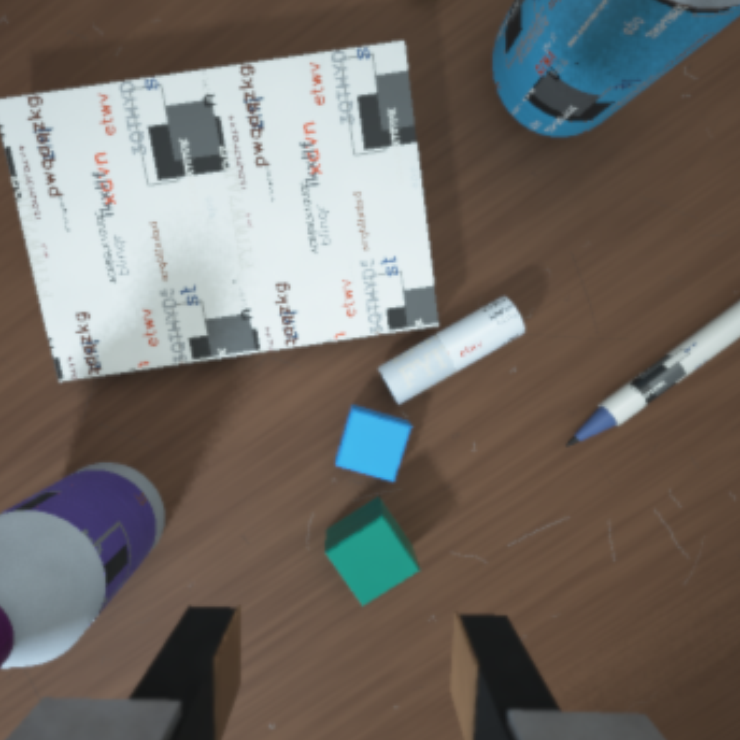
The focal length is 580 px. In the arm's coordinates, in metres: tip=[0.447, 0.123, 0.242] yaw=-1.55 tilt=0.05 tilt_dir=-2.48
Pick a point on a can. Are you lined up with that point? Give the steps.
Can: at (635, 1)
Spot straight below the gripper: (342, 465)
Gap right in the picture ≈ 0.081 m
Gap up in the picture ≈ 0.163 m
Picture right, in the arm's axes = (cos(yaw), sin(yaw)) = (cos(-1.55), sin(-1.55)) = (0.021, -1.000)
Picture up, in the arm's axes = (-sin(yaw), cos(yaw)) = (1.000, 0.021)
Move = gap right · picture right + gap up · picture up = 0.081 · (0.021, -1.000) + 0.163 · (1.000, 0.021) = (0.165, -0.078) m
Target = tip + move = (0.447, 0.123) + (0.165, -0.078) = (0.612, 0.045) m
Distance to move = √(0.165² + (-0.078)²) = 0.183 m
Lined up (within 0.02 m)? 0.183 ≥ 0.02, so no
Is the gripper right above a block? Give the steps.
Block: at (373, 444)
Spot straight below the gripper: (342, 465)
Gap right in the picture ≈ 0.015 m
Gap up in the picture ≈ 0.012 m
Picture right, in the arm's axes = (cos(yaw), sin(yaw)) = (cos(-1.55), sin(-1.55)) = (0.021, -1.000)
Picture up, in the arm's axes = (-sin(yaw), cos(yaw)) = (1.000, 0.021)
Move = gap right · picture right + gap up · picture up = 0.015 · (0.021, -1.000) + 0.012 · (1.000, 0.021) = (0.012, -0.015) m
Target = tip + move = (0.447, 0.123) + (0.012, -0.015) = (0.459, 0.108) m
Distance to move = √(0.012² + (-0.015)²) = 0.019 m
Lined up (within 0.02 m)? 0.019 < 0.02, so yes
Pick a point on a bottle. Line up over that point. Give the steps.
Bottle: at (26, 581)
Spot straight below the gripper: (342, 465)
Gap right in the picture ≈ -0.105 m
Gap up in the picture ≈ -0.021 m
Picture right, in the arm's axes = (cos(yaw), sin(yaw)) = (cos(-1.55), sin(-1.55)) = (0.021, -1.000)
Picture up, in the arm's axes = (-sin(yaw), cos(yaw)) = (1.000, 0.021)
Move = gap right · picture right + gap up · picture up = -0.105 · (0.021, -1.000) + (-0.021) · (1.000, 0.021) = (-0.023, 0.105) m
Target = tip + move = (0.447, 0.123) + (-0.023, 0.105) = (0.424, 0.228) m
Distance to move = √((-0.023)² + 0.105²) = 0.107 m
Lined up already (within 0.02 m)? 0.107 ≥ 0.02, so no
